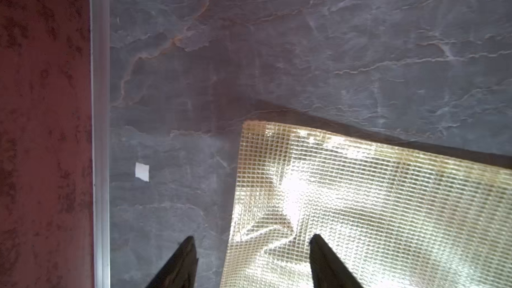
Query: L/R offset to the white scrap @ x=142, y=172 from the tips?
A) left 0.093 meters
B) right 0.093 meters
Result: A
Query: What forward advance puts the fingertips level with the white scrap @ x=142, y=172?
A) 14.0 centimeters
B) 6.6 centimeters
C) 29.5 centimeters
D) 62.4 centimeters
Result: B
